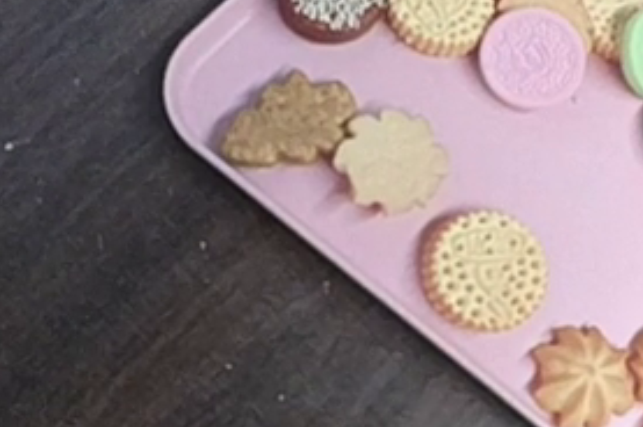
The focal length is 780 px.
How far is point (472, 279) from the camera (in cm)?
29.6
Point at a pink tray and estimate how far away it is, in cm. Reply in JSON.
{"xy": [574, 170], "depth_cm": 32.6}
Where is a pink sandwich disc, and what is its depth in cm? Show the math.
Pixel: (532, 54)
Edge pixels: (479, 58), (586, 58)
Apparent size = 586 - 479 = 107 px
True size ≈ 4.5 cm
Distance from the camera = focal length × true size / apparent size = 780 × 4.5 / 107 = 32.8 cm
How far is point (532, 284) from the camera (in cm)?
30.3
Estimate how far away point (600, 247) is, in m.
0.323
